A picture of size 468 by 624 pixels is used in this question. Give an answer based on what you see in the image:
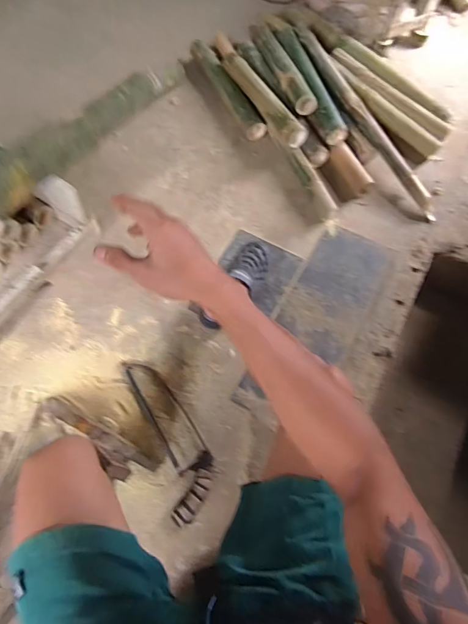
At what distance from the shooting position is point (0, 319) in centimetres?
97.4

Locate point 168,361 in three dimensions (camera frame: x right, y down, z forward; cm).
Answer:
(-16.5, 12.5, 99.7)

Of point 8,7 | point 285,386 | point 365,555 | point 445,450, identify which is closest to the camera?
point 365,555

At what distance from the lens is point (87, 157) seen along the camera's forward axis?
1195 millimetres

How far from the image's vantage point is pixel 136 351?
39.57 inches

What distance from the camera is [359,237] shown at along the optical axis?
3.812 ft

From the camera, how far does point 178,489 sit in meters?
0.870

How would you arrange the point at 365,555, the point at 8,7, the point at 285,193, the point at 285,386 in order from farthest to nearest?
the point at 8,7 → the point at 285,193 → the point at 285,386 → the point at 365,555

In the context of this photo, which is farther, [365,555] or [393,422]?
[393,422]

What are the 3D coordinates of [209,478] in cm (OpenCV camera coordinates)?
(-5.4, 37.0, 87.9)

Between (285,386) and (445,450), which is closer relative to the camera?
(285,386)

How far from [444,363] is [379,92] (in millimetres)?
955

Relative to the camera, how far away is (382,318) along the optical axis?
1.052m

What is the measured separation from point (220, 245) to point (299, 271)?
0.238m

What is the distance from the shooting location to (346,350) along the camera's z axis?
100.2cm

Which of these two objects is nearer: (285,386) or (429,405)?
(285,386)

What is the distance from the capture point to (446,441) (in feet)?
3.537

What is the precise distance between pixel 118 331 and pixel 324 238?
0.641 meters

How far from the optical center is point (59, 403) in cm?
74.8

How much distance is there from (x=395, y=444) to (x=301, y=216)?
710 mm

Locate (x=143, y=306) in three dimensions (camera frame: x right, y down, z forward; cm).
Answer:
(-24.0, -1.4, 105.3)

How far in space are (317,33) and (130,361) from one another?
4.315ft

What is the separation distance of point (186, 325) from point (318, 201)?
56.1 cm
